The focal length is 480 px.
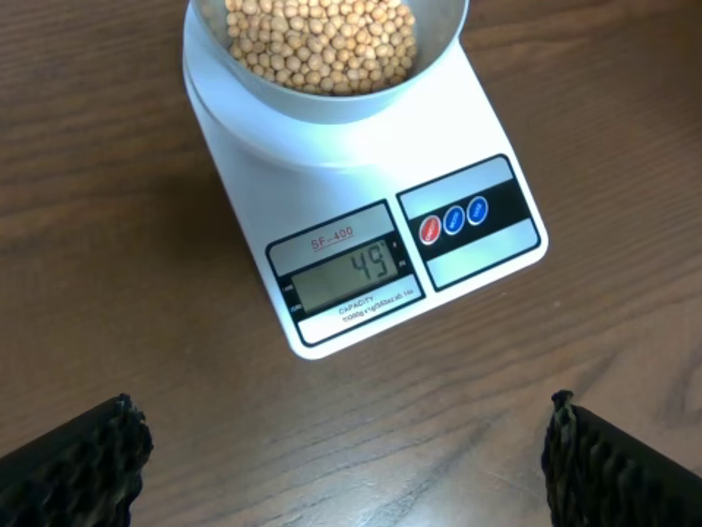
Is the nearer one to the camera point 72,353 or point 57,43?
point 72,353

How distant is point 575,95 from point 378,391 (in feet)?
0.724

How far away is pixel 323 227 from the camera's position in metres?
0.240

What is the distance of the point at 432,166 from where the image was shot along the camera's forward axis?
253mm

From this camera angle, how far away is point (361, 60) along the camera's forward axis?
0.229 m

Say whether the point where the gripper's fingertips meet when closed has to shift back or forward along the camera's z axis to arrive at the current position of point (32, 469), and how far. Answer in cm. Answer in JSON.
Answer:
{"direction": "back", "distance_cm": 3.1}

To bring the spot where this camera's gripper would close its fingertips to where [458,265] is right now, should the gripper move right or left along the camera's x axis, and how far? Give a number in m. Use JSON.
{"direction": "right", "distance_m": 0.058}

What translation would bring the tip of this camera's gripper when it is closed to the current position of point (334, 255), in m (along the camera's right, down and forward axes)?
(-0.007, -0.038, 0.145)

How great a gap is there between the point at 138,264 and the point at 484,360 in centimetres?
19.1

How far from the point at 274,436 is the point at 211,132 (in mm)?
157

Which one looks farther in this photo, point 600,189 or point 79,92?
point 600,189

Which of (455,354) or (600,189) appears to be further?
(600,189)

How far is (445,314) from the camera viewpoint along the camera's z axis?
26.1 centimetres

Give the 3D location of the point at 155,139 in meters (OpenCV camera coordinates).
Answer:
(-0.107, -0.068, 0.260)

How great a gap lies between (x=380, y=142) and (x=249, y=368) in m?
0.132

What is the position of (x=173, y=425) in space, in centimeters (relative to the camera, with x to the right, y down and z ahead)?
(-8.8, 8.0, 23.3)

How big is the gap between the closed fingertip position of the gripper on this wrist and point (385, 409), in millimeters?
159

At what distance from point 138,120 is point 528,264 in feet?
0.748

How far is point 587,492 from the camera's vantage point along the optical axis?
0.273 feet

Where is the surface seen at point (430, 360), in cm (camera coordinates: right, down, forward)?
(4.3, 5.2, 25.5)

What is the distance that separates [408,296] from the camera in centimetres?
24.5

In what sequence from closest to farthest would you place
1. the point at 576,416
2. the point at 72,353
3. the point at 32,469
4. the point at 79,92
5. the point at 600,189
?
the point at 32,469 → the point at 576,416 → the point at 72,353 → the point at 79,92 → the point at 600,189

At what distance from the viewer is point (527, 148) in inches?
11.31

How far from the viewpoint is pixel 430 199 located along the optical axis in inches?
9.89

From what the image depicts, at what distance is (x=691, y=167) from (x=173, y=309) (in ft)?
1.060

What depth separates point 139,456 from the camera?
96 mm

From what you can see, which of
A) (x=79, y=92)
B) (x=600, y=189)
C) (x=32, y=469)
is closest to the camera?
(x=32, y=469)
